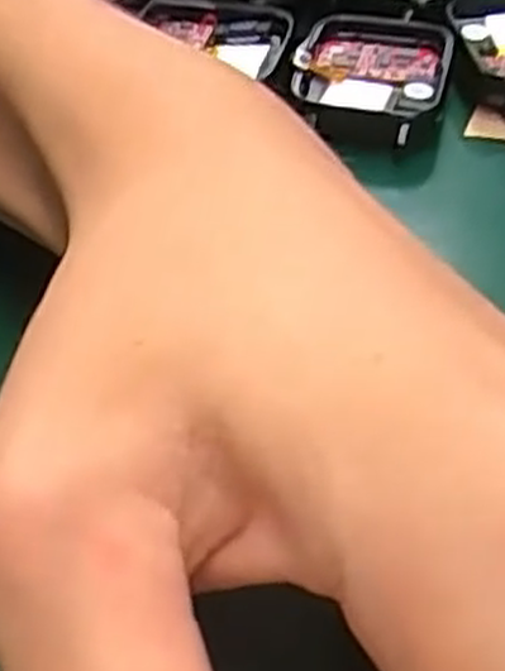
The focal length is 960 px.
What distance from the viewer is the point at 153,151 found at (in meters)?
0.142

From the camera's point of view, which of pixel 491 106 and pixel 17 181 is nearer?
pixel 17 181

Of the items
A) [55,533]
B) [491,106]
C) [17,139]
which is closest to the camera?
[55,533]

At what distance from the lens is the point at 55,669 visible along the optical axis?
0.091 meters

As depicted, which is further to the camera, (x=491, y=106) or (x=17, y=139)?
(x=491, y=106)

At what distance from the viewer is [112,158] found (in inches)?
5.72

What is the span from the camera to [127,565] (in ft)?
0.310

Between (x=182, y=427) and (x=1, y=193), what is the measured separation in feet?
0.308

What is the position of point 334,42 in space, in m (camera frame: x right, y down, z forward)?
(0.021, -0.073, 0.261)

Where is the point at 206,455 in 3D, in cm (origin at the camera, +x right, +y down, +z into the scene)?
(-0.5, 1.3, 10.3)

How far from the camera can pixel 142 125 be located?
0.145 meters

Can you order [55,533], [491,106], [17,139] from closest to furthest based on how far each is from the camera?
[55,533] → [17,139] → [491,106]

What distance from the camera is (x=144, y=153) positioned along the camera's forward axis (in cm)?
14.2

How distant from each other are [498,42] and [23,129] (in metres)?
0.151

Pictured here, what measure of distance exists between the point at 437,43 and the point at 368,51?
1.7 cm

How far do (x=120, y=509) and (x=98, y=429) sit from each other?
0.010m

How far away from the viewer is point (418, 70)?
0.836ft

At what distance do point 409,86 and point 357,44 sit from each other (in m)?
0.022

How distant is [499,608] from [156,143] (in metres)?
0.088

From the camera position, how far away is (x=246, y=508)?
0.103 m

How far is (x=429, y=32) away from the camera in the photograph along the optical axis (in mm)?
263

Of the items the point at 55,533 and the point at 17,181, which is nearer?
the point at 55,533

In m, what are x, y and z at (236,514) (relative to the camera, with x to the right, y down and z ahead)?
(-0.002, 0.020, 0.104)
